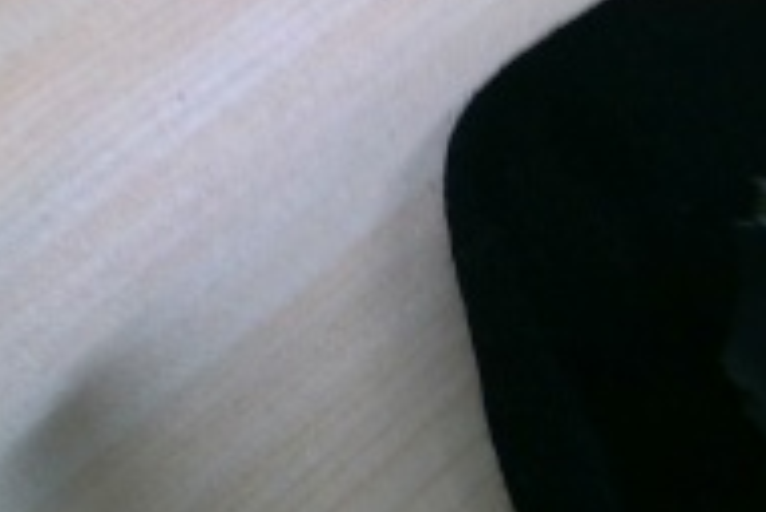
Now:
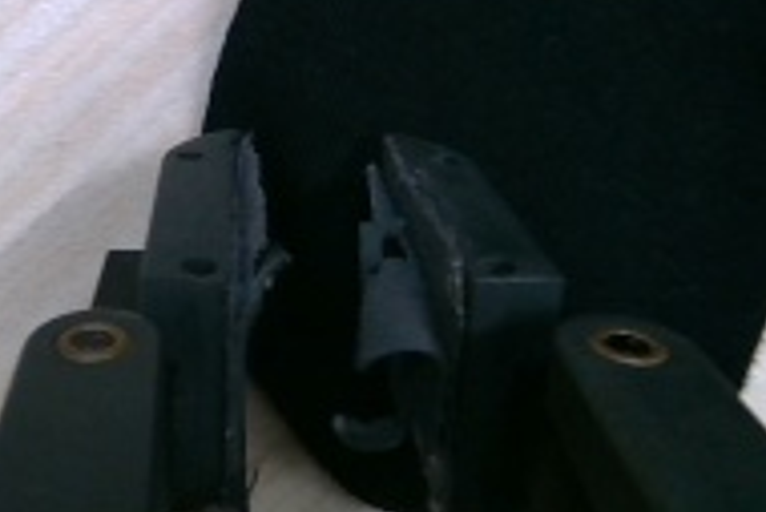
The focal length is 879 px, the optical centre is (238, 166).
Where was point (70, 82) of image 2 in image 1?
out of view
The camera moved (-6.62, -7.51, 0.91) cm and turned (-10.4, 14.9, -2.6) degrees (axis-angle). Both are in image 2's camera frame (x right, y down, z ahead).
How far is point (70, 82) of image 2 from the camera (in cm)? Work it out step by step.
Same point in image 1: out of view, so can't triangulate
Estimated depth ≈ 11.7 cm
